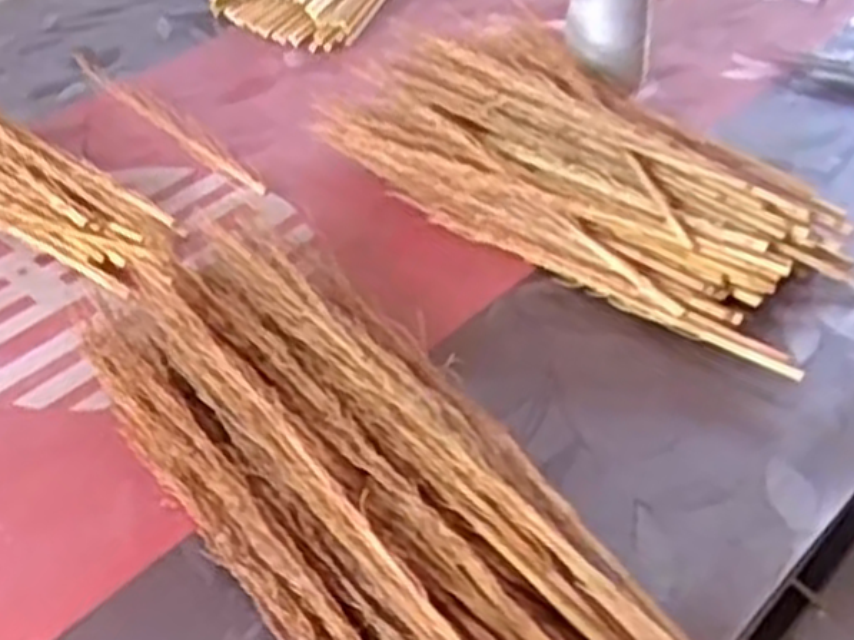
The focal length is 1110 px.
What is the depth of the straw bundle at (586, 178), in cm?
57.5
